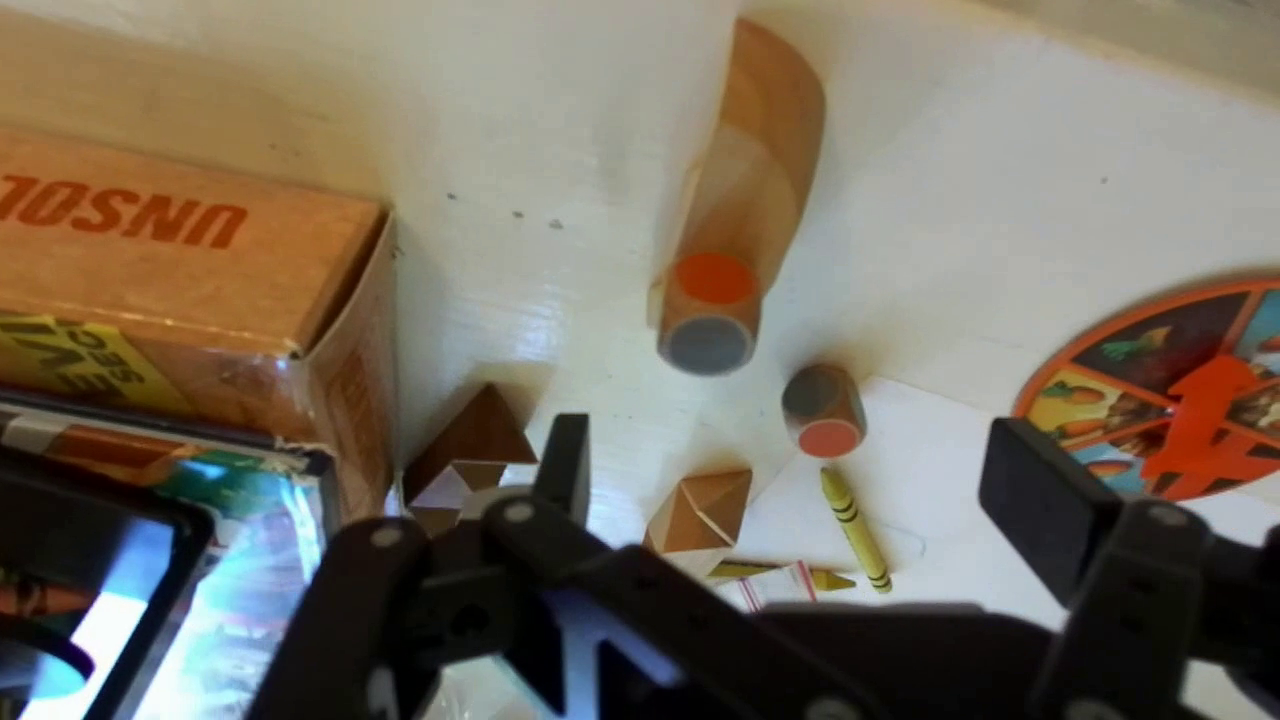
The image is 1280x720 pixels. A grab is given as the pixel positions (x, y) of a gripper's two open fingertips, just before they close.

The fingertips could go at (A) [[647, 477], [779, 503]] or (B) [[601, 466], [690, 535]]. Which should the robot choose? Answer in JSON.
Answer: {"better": "A", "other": "finger_hits_object"}

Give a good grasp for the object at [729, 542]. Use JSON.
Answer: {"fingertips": [[637, 496], [759, 523]]}

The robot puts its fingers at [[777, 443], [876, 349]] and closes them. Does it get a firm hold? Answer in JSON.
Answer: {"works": true}

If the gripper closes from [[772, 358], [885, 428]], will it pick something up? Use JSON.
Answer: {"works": true}

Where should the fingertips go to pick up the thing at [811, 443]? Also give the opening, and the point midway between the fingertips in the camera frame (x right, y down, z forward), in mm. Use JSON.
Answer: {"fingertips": [[745, 410], [900, 391]], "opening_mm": 44, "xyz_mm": [50, 11, 210]}

